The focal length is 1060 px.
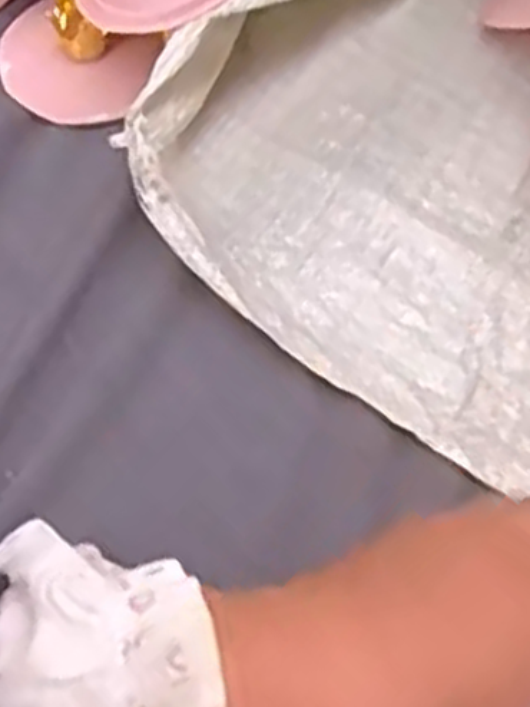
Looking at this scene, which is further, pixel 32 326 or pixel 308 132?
pixel 308 132

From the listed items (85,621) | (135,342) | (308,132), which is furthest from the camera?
(308,132)

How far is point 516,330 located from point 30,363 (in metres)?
0.185

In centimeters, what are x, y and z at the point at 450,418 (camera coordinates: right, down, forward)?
(6.7, 2.3, 39.7)

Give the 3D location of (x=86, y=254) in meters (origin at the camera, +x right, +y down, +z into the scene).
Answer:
(-0.071, -0.039, 0.422)

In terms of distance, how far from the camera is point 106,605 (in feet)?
0.938

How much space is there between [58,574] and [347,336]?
0.534ft

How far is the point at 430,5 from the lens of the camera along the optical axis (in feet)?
1.589

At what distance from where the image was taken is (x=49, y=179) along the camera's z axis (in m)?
0.440

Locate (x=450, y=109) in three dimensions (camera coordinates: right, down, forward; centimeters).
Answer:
(8.1, -10.6, 46.1)

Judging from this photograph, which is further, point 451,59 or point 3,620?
point 451,59

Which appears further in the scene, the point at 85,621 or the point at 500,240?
the point at 500,240

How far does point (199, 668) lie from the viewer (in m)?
0.275

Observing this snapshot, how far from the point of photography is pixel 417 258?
0.424 meters

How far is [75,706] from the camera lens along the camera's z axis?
270mm

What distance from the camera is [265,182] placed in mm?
442

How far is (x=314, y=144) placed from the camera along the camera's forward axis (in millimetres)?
451

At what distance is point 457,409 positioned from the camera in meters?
0.399

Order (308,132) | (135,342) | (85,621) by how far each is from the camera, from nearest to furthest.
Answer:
(85,621)
(135,342)
(308,132)

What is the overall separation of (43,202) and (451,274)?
0.168 meters

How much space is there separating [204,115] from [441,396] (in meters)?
0.160

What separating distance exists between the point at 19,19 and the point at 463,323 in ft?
0.829

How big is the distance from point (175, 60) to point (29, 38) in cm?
12.8
